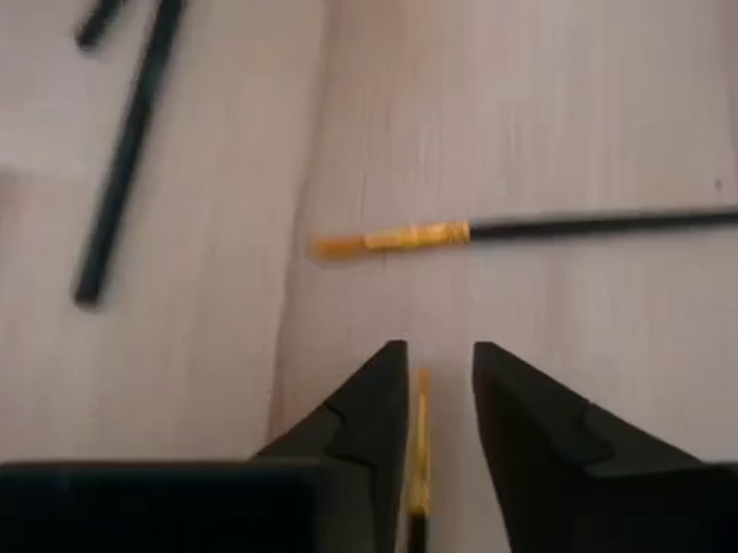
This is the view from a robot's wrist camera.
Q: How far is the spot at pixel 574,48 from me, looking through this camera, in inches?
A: roughly 5.8 inches
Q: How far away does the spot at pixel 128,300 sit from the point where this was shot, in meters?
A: roughly 0.123 meters
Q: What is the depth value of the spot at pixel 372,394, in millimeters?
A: roughly 78 millimeters
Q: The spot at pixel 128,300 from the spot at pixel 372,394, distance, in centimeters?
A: roughly 7.5 centimeters
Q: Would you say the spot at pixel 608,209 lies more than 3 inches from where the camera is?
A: yes
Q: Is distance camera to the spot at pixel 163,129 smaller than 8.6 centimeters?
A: no
